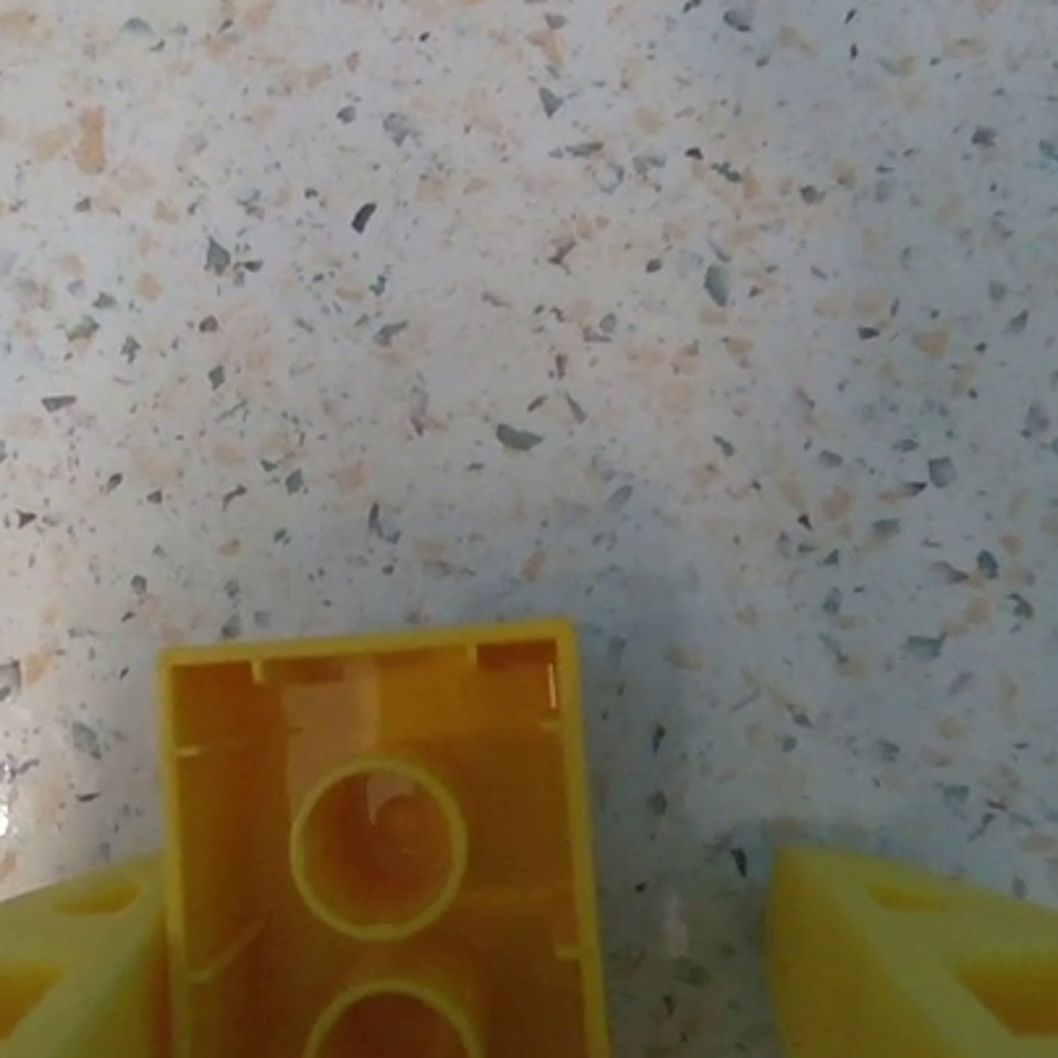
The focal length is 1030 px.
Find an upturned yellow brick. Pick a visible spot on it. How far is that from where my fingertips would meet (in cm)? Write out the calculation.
Where the fingertips would meet: pixel (495, 896), depth ≈ 9.3 cm
Upturned yellow brick: pixel (378, 886), depth ≈ 8.8 cm
Ahead = object depth - fingertip depth = 8.8 - 9.3 = -0.5 cm
Right of the fingertips ≈ -1.0 cm
Down from the fingertips ≈ -0.3 cm
Total distance = √(ahead² + right² + down²) = √((-0.5)² + (-1.0)² + (-0.3)²) = 1.2 cm
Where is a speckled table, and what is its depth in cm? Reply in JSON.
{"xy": [477, 271], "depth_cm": 10.6}
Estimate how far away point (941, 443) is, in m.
0.101
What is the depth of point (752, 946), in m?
0.094
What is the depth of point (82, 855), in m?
0.098
